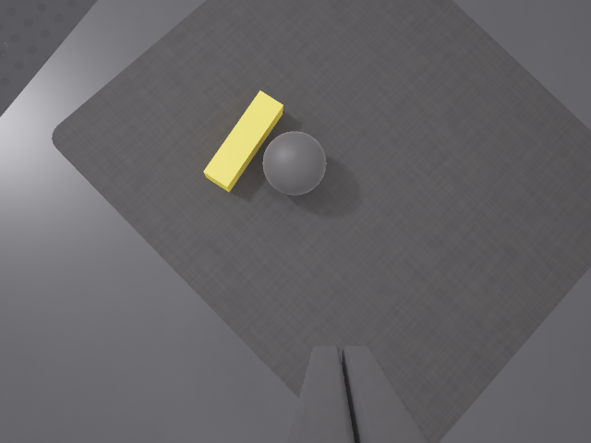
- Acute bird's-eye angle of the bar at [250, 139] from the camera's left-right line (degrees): 57
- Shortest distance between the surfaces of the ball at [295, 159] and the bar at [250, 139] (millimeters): 10
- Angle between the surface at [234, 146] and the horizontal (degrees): 0
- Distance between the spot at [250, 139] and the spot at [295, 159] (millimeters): 50
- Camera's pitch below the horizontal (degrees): 81
